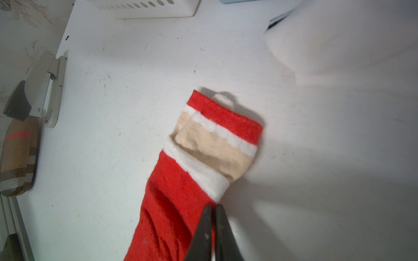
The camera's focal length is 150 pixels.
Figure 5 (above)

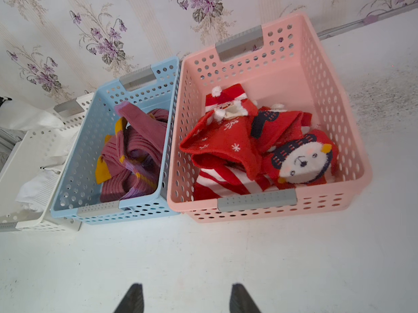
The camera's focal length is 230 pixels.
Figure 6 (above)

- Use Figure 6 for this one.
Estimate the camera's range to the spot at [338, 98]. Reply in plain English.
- The depth of the spot at [338, 98] is 28.3 cm.
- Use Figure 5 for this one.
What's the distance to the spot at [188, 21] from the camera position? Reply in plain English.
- From where the picture was taken, the spot at [188, 21] is about 15.9 cm away.
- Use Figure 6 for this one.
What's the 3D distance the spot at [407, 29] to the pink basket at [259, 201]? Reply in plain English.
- Taking depth into account, the spot at [407, 29] and the pink basket at [259, 201] are 38.2 cm apart.
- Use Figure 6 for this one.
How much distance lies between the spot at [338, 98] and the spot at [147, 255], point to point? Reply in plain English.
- The Euclidean distance from the spot at [338, 98] to the spot at [147, 255] measures 32.1 cm.
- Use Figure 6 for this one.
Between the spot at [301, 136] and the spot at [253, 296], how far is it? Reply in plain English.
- The actual distance between the spot at [253, 296] and the spot at [301, 136] is close to 18.8 cm.
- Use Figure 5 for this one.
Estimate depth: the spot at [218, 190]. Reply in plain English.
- Looking through the camera, the spot at [218, 190] is about 9.8 cm away.
